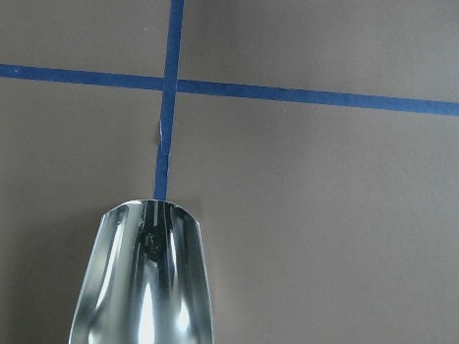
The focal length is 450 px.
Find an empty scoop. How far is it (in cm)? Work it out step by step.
Position in the image: (141, 320)
Edges: (77, 304), (210, 304)
Size in pixels = 210 - 77 = 133 px
Physical size ≈ 9.3 cm
Depth = focal length * physical size / size in pixels = 450 * 9.3 / 133 = 31.5 cm
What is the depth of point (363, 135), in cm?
35.2
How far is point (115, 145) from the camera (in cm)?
35.0
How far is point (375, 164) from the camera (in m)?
0.352
